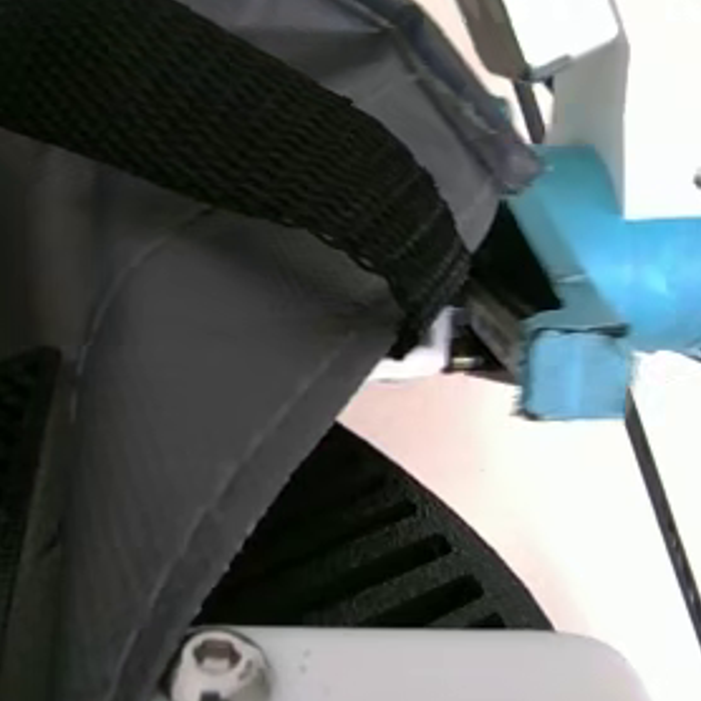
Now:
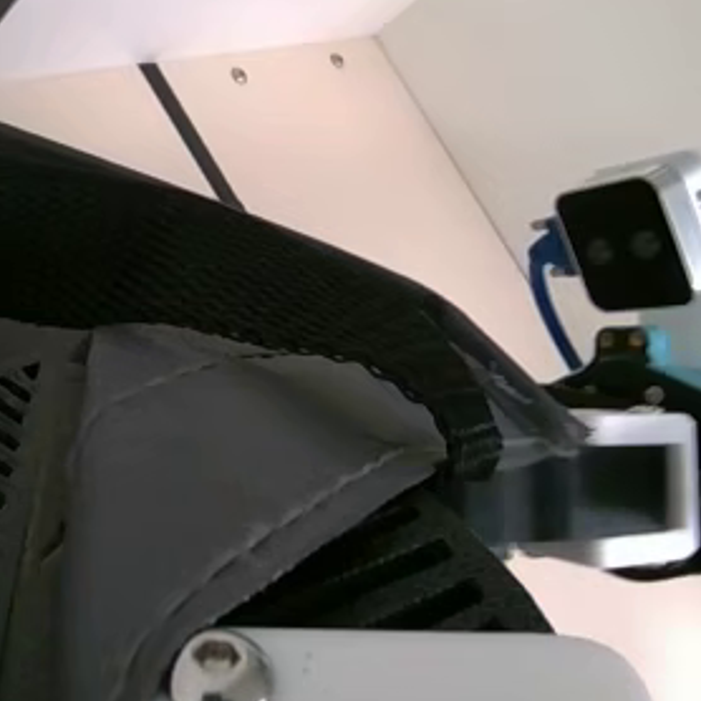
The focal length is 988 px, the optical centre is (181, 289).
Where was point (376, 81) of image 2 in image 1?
out of view
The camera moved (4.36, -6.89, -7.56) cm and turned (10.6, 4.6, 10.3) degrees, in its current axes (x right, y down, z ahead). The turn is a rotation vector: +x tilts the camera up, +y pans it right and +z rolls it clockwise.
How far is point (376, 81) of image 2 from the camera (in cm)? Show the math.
In image 1: out of view, so can't triangulate
Estimated depth: about 85.3 cm
